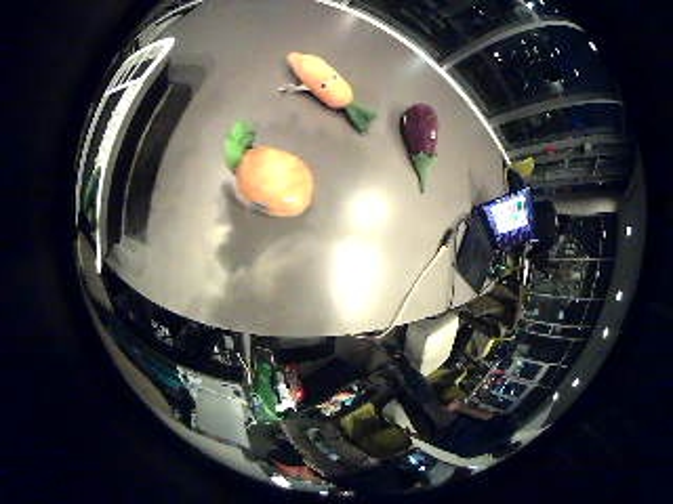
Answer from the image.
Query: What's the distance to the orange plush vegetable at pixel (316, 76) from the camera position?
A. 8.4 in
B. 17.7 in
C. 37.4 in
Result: A
